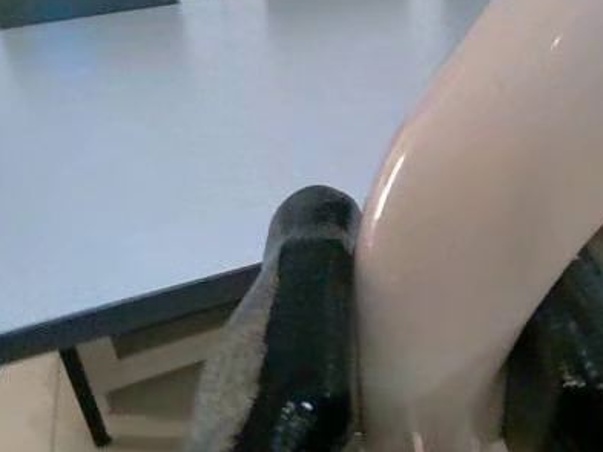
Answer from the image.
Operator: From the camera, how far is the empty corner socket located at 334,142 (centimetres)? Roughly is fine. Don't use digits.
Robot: Not in view.
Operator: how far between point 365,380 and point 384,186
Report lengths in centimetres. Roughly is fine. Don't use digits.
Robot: Two centimetres.
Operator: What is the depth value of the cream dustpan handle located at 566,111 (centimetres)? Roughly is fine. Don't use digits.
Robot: Five centimetres.
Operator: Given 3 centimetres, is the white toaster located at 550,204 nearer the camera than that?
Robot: Not in the image.
